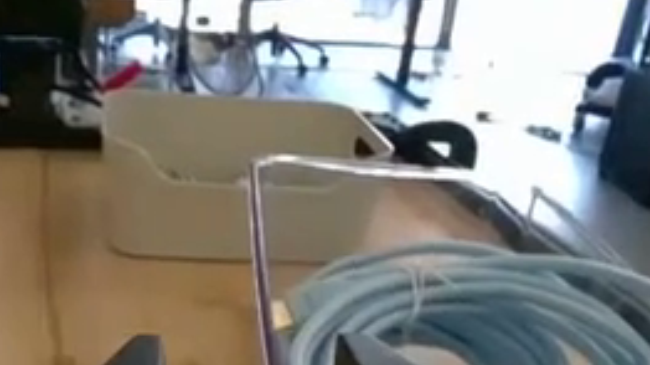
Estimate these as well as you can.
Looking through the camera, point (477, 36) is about 505cm away.
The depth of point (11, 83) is 68cm.
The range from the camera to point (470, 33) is 504cm.
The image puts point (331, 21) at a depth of 496cm.
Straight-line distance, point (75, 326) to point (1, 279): 7cm.
